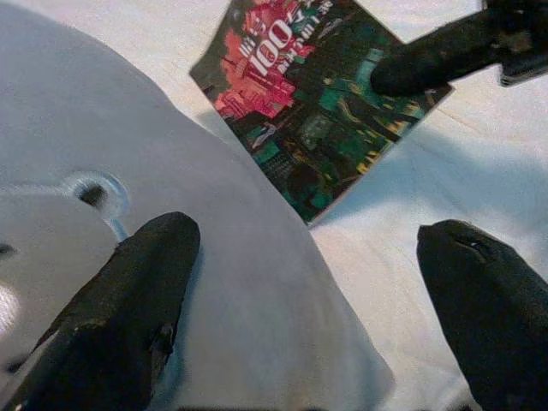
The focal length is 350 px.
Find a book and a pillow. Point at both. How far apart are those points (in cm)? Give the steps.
Book: at (317, 93), depth ≈ 26.5 cm
Pillow: at (248, 274), depth ≈ 12.9 cm
Offset across the image ≈ 11.9 cm
Depth offset = 26.5 − 12.9 = 13.6 cm
Total distance = √(offset across the image² + depth offset²) = √(11.9² + 13.6²) = 18.1 cm
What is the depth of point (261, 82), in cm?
29.5
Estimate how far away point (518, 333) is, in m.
0.062
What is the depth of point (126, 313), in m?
0.062
